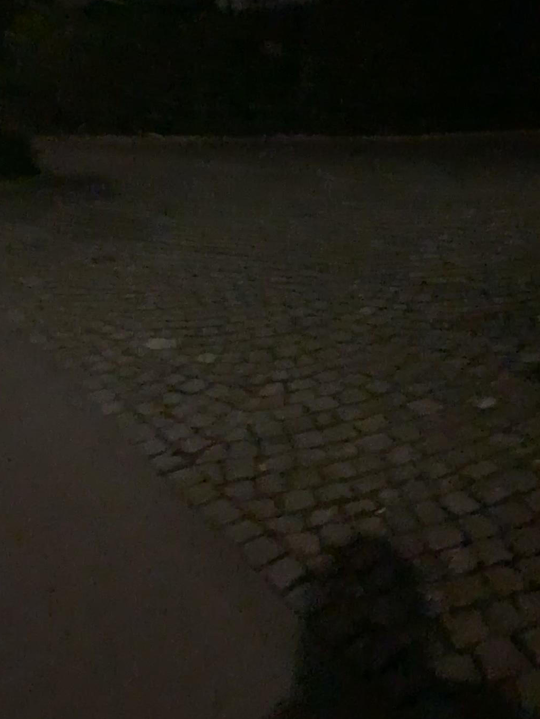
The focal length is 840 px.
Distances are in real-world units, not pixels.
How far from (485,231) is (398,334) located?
151 cm

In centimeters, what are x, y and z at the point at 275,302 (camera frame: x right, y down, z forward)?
(2, -26, 379)

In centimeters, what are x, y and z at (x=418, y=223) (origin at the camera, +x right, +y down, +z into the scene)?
(85, -78, 485)

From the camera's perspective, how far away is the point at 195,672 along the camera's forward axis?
182 centimetres

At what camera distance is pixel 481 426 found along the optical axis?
2608 millimetres

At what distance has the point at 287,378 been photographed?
306 centimetres

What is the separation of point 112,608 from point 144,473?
0.58 metres

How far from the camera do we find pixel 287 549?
2170 millimetres

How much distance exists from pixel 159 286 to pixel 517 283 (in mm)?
1669

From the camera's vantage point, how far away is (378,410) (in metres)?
2.78

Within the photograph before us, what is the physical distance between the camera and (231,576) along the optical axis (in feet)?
6.85

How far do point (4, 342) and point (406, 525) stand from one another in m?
2.05

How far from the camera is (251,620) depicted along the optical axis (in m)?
1.95

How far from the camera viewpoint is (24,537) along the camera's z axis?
2288 mm

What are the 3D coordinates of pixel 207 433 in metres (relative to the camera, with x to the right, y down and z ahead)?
(-0.20, 0.24, 2.74)

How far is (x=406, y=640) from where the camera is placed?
72.8 inches

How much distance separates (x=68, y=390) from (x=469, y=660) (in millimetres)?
1811
